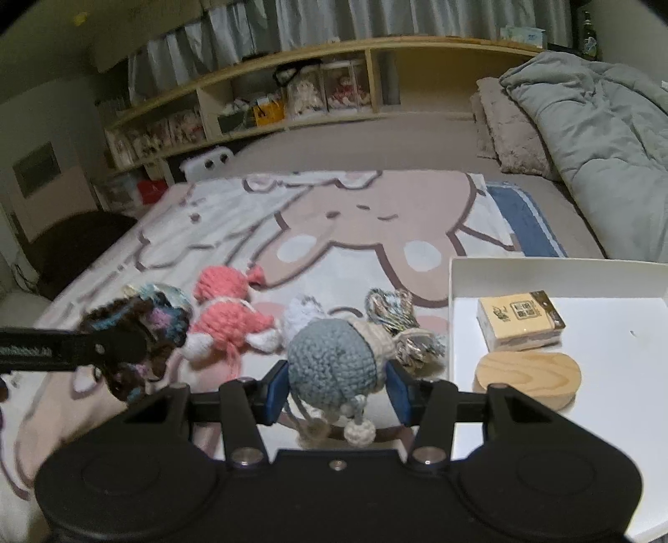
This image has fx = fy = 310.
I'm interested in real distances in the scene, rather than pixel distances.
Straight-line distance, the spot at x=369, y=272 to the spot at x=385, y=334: 8.7 in.
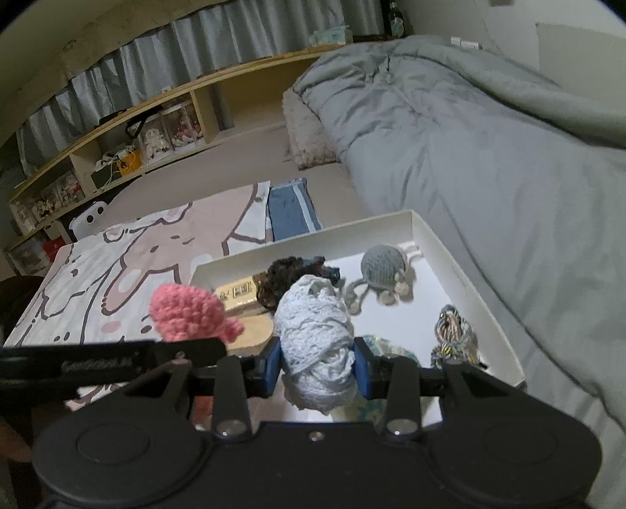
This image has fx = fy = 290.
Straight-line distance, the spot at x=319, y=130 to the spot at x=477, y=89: 17.1 in.
